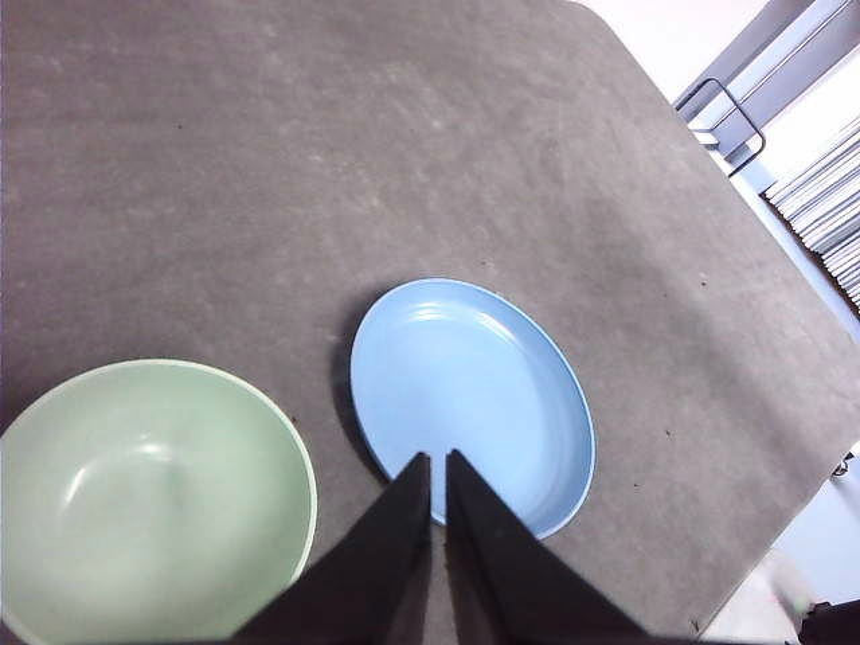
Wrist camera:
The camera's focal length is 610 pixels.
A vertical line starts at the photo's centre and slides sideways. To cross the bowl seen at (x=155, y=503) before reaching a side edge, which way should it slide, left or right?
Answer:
Left.
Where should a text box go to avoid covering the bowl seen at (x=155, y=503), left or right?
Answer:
Right.
